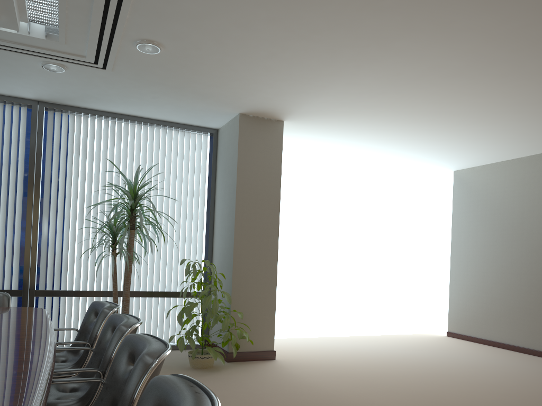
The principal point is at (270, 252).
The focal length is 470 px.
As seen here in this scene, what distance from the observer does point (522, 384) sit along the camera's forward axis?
518 centimetres

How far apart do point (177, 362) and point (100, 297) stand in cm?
136

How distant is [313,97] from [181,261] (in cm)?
234

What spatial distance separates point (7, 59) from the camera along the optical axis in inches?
173

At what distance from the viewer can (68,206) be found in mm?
5793

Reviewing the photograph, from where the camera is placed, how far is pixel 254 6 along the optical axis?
3.28 meters

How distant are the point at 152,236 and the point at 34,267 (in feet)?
4.81

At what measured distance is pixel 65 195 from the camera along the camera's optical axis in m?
5.83

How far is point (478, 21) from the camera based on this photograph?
11.0 feet

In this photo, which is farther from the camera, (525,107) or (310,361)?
(310,361)

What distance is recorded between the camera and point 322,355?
631cm

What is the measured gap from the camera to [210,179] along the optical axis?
6470mm

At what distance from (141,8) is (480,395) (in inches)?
181

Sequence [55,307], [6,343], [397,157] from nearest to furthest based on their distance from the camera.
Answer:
[6,343] → [55,307] → [397,157]

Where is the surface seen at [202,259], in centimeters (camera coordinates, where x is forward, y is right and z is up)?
(655, -96, -9)

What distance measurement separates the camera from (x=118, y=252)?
525cm

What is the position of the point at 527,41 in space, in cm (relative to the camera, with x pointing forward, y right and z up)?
(361, 198, 164)

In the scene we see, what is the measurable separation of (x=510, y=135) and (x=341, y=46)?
3.48 metres

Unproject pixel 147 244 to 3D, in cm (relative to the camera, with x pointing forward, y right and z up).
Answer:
(618, -163, 11)

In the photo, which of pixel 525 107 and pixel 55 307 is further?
pixel 55 307

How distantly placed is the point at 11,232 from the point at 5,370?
163 inches

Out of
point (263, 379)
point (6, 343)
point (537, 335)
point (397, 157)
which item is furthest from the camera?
point (397, 157)

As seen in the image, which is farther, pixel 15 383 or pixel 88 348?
pixel 88 348
